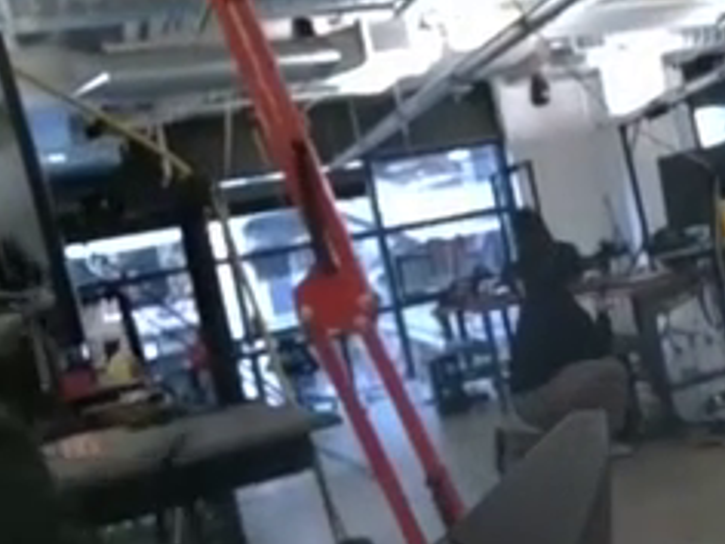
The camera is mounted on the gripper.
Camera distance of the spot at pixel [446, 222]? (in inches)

~217.7 in

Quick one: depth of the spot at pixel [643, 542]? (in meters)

~3.632 m

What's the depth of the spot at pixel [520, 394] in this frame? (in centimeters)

~491.7 cm

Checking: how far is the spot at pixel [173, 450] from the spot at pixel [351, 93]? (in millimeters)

~4580 mm

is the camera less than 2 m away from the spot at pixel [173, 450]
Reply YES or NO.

YES

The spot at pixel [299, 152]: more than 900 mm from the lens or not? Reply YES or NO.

NO

